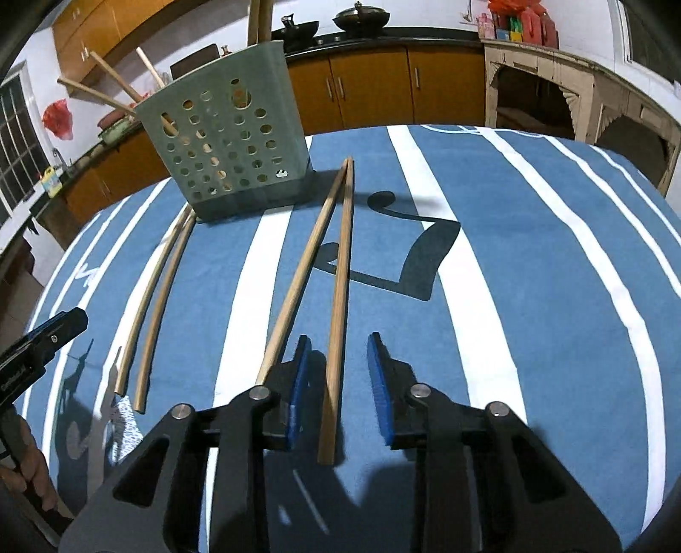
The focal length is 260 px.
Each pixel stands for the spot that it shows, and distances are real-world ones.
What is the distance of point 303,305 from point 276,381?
68 mm

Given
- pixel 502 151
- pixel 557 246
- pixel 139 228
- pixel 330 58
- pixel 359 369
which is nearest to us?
pixel 359 369

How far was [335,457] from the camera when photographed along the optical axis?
0.315 feet

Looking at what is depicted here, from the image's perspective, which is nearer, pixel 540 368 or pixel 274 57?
pixel 540 368

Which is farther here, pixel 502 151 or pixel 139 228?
pixel 139 228

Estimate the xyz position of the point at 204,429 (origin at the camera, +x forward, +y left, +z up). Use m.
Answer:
(0.064, 0.043, -0.049)

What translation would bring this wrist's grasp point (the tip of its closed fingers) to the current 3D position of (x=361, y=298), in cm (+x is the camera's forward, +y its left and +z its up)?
(2.0, -1.1, 2.4)

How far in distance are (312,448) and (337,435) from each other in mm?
13

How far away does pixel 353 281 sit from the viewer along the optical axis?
0.518 feet

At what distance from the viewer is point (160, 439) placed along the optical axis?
51 mm

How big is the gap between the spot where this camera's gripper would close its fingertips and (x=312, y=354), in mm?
16

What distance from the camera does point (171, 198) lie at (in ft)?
1.00

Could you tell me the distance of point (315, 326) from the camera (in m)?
0.14

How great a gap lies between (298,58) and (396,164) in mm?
1168

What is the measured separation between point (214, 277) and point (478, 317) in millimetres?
179

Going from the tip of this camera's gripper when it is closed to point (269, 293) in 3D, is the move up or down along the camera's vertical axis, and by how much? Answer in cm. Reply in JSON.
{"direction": "up", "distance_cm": 2.6}

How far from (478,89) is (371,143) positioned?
124.4cm

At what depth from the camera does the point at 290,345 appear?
5.40 inches

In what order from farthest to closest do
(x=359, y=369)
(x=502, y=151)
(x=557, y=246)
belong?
1. (x=502, y=151)
2. (x=557, y=246)
3. (x=359, y=369)

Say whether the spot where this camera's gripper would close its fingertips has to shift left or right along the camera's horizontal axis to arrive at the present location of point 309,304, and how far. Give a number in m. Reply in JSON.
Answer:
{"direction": "left", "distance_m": 0.019}

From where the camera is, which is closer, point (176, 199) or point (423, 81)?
point (176, 199)

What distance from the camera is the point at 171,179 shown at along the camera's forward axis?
0.36 meters

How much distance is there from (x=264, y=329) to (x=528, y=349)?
148 mm

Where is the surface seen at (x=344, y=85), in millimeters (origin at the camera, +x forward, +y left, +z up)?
(1033, -23, 929)

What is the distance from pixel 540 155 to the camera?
235mm

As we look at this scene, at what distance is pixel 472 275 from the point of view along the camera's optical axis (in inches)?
5.72

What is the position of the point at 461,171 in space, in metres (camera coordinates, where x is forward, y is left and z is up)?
(0.222, -0.118, 0.102)
